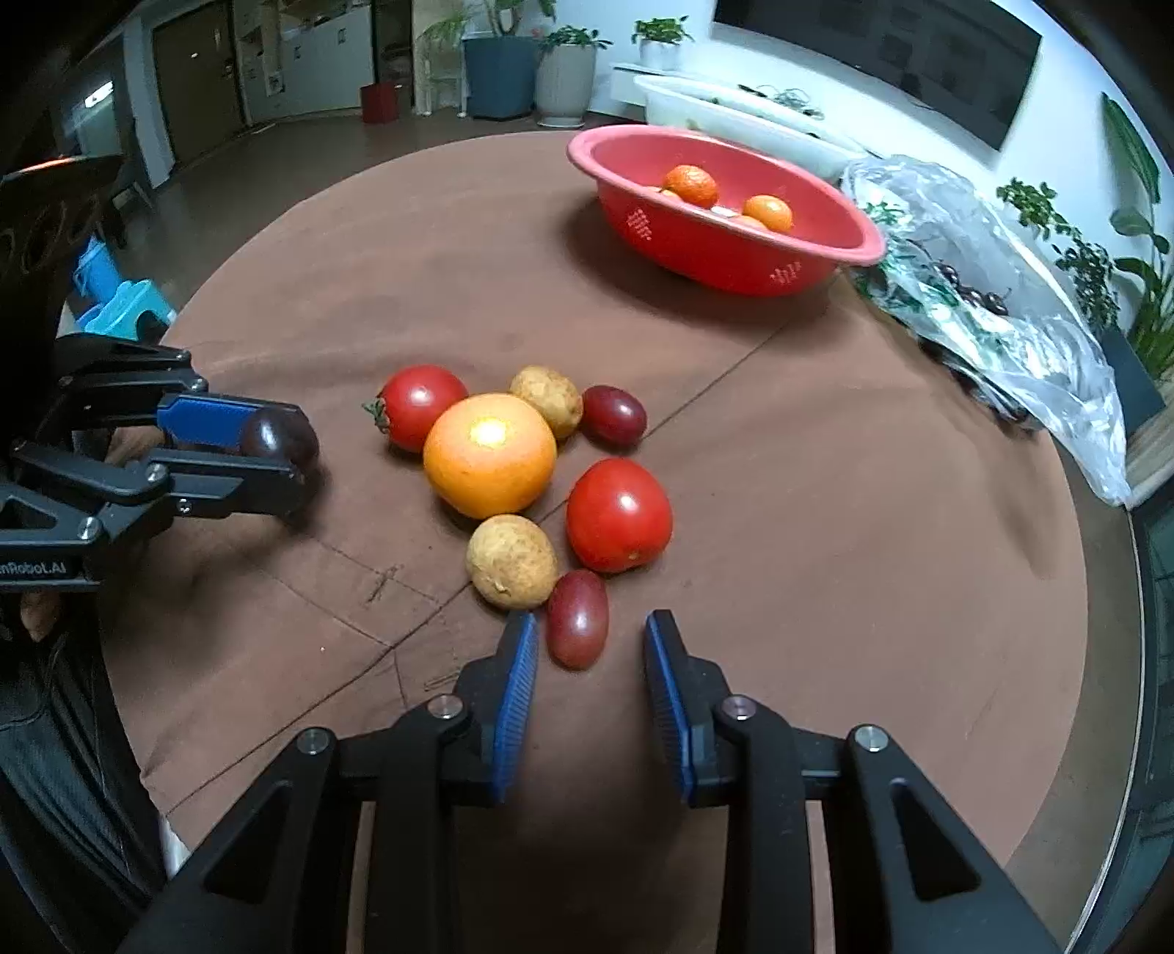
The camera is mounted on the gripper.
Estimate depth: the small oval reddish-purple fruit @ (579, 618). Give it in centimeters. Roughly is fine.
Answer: around 12 centimeters
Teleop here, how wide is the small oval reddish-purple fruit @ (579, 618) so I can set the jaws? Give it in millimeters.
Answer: around 18 millimeters
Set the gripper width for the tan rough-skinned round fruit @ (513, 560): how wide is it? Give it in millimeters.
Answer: around 27 millimeters
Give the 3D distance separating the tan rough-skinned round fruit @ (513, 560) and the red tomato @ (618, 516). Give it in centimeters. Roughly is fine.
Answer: around 3 centimeters
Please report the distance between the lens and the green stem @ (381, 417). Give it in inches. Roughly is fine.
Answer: around 5 inches
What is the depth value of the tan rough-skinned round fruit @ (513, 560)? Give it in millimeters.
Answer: around 118 millimeters
